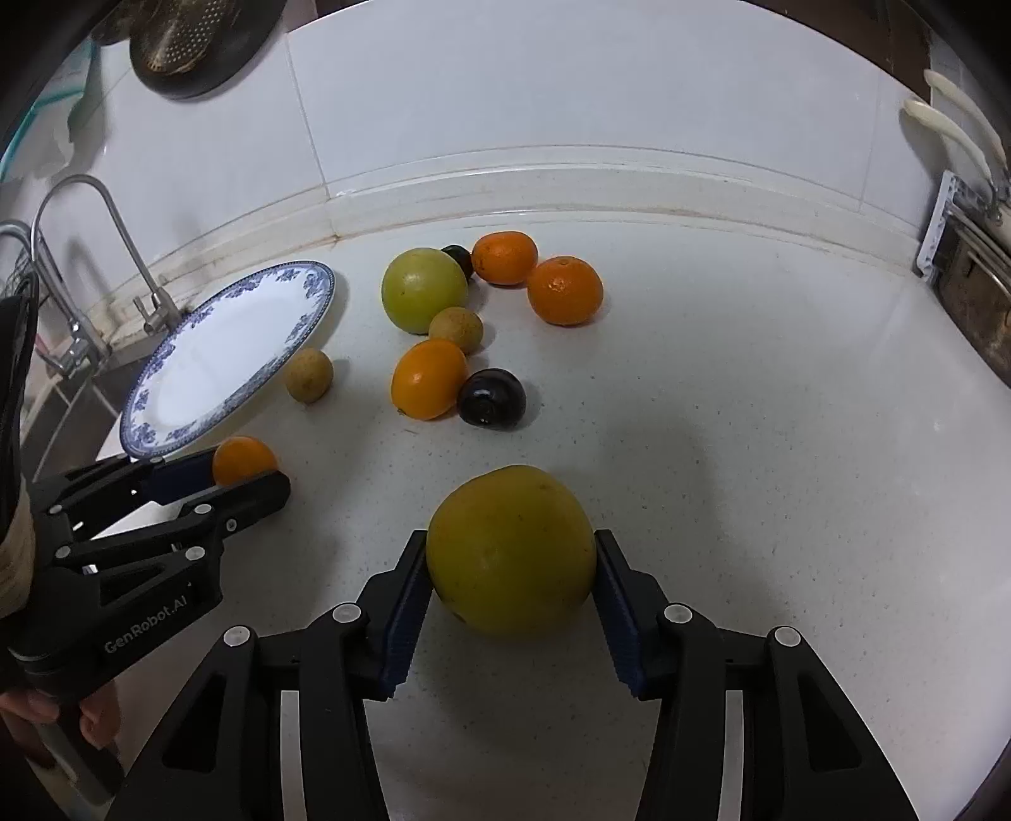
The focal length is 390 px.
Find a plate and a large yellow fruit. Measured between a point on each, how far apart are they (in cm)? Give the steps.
Plate: at (237, 340), depth ≈ 24.3 cm
Large yellow fruit: at (510, 551), depth ≈ 8.9 cm
Offset across the image ≈ 23.6 cm
Depth offset = 24.3 - 8.9 = 15.4 cm
Total distance = sqrt(offset across the image^2 + depth offset^2) = sqrt(23.6^2 + 15.4^2) = 28.2 cm
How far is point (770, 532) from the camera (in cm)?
12.6
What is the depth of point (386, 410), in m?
0.183
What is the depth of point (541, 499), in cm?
9.8
